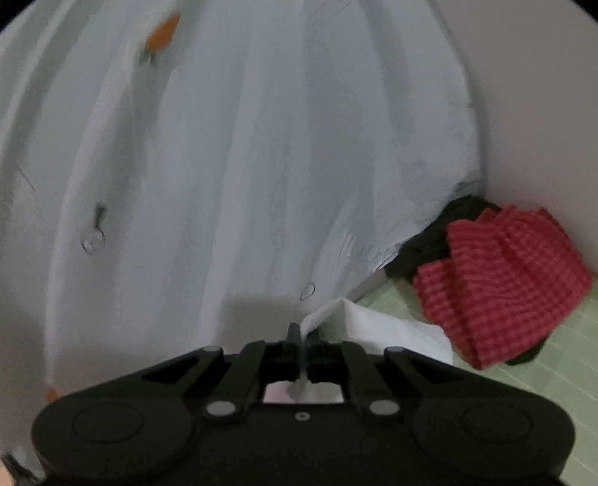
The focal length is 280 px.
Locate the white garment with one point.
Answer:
(378,329)

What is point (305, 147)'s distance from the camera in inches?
11.70

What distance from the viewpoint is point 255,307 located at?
0.348 metres

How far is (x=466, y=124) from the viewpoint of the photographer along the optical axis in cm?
35.6

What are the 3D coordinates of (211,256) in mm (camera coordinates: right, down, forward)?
(-101, 1, 292)

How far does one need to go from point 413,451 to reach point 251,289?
307mm

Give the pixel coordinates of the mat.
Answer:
(568, 354)

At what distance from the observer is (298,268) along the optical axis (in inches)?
14.19

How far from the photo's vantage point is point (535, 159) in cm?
30.0

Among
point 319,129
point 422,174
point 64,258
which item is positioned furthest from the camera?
point 422,174

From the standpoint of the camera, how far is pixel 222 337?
33.8cm

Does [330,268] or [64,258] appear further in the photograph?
[330,268]

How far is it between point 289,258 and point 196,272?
11.7cm

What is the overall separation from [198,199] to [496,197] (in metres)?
0.481

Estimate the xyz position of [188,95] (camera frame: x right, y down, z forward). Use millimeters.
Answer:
(-117, -162, 232)

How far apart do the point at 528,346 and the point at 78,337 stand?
1.738ft

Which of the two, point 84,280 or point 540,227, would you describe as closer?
point 84,280

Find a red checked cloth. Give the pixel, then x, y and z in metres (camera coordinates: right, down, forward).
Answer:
[504,276], at (0.272, 0.028, 0.307)

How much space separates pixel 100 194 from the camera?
0.219 metres

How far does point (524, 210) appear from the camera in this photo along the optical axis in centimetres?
36.4
